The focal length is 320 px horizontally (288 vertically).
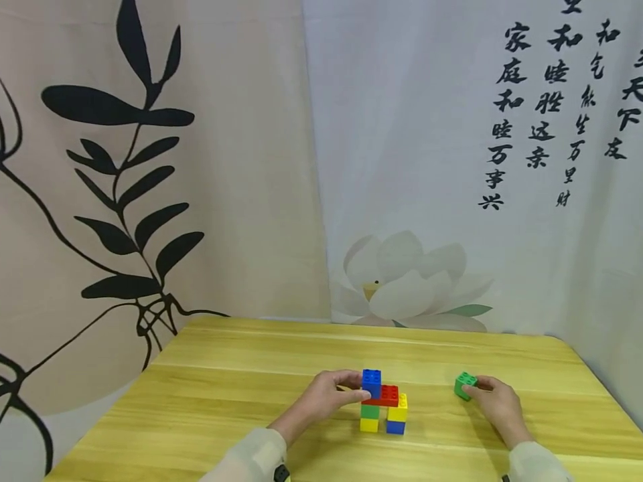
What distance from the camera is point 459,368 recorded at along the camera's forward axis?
26.92 inches

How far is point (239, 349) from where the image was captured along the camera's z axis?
0.778 m

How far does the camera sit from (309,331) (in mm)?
833

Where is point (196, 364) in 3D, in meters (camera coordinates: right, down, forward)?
(-0.272, 0.301, 0.733)

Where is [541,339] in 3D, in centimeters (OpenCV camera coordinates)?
(55.6, 27.6, 76.4)

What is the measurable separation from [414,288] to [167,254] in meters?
0.601

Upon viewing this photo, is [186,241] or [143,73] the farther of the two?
[186,241]

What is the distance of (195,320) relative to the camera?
0.880 metres

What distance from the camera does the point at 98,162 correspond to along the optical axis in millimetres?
628

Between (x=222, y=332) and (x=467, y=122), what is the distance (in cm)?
77.1

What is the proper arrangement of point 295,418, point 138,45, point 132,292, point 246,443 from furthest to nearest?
point 132,292
point 138,45
point 295,418
point 246,443

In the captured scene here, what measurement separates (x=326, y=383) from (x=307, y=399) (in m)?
0.042

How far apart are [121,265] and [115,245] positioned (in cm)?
4.4

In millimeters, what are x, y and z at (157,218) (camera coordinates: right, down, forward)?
(-351, -54, 729)

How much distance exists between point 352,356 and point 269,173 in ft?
1.631

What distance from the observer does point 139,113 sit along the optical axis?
638 mm

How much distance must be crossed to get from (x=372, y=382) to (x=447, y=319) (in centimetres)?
37.9

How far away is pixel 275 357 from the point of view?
0.752 metres

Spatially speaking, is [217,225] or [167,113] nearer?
[167,113]

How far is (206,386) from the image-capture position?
67.4 centimetres

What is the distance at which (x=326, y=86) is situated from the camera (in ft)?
1.931

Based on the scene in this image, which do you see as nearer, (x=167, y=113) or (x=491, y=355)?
(x=167, y=113)

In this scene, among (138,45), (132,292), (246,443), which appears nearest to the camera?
(246,443)
